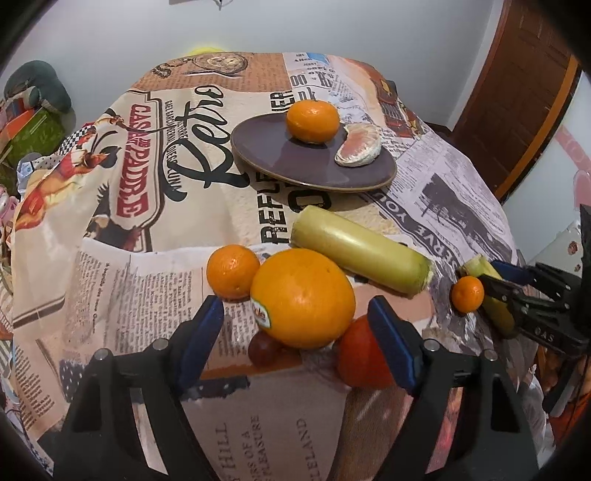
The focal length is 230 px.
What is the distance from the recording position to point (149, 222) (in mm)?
177

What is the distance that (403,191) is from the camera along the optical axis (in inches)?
9.51

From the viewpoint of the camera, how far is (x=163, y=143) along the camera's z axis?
9.56 inches

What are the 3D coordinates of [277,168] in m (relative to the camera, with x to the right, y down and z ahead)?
(-0.019, -0.068, 0.215)

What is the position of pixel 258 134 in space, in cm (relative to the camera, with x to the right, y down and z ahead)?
(-4.5, -12.5, 25.0)

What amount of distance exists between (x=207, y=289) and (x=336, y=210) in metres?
0.132

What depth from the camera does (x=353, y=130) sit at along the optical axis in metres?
0.271

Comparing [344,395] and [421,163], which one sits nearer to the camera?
[344,395]

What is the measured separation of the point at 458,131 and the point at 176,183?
2.324 m

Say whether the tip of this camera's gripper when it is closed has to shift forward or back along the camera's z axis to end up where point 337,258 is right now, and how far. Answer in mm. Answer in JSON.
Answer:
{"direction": "forward", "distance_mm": 32}

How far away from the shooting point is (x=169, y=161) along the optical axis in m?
0.213

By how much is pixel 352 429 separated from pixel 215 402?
3.32 inches

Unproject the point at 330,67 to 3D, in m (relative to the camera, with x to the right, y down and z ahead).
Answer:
(0.078, -0.395, 0.413)

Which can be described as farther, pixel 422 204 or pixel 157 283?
pixel 422 204

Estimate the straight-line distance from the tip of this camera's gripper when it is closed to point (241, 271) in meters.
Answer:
0.037

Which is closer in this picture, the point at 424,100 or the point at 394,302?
the point at 394,302

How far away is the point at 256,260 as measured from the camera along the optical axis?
146 mm

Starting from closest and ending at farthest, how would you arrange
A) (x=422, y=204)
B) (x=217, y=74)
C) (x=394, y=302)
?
(x=394, y=302)
(x=422, y=204)
(x=217, y=74)

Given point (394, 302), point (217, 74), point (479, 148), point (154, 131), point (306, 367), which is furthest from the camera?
point (479, 148)

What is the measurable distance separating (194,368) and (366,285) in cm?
13.4

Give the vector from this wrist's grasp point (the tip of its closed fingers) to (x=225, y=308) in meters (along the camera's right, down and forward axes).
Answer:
(-0.048, 0.013, 0.015)

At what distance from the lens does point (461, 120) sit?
4.814 ft

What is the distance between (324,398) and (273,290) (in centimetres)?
7.9

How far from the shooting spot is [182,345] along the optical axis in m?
0.072

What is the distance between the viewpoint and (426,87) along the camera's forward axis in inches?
51.01

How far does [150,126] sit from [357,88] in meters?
0.383

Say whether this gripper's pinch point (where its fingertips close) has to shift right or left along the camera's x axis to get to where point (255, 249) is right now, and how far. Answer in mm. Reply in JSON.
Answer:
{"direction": "left", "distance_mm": 31}
